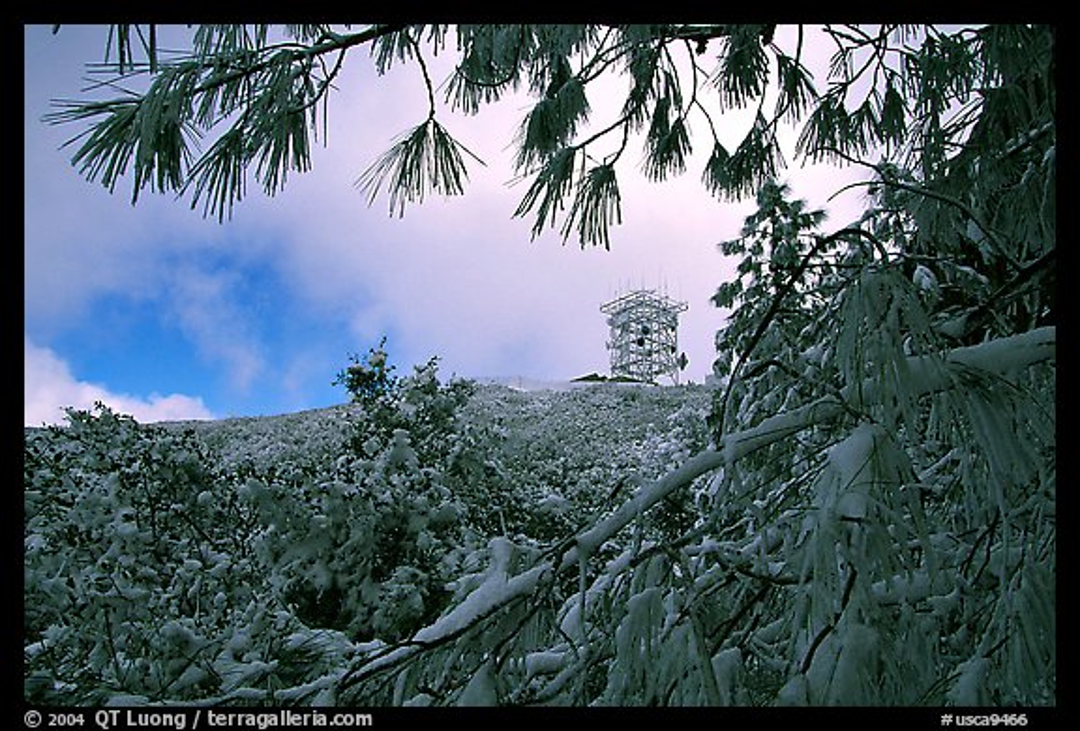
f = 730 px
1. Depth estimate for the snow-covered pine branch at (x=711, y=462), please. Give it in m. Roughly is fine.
1.86 metres
